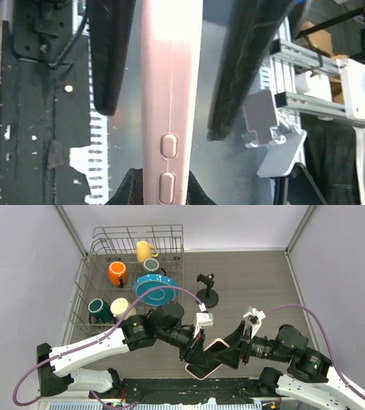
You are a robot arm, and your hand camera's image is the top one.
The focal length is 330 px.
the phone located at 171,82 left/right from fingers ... 0.4 centimeters to the right.
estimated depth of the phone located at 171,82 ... 6.7 centimeters.
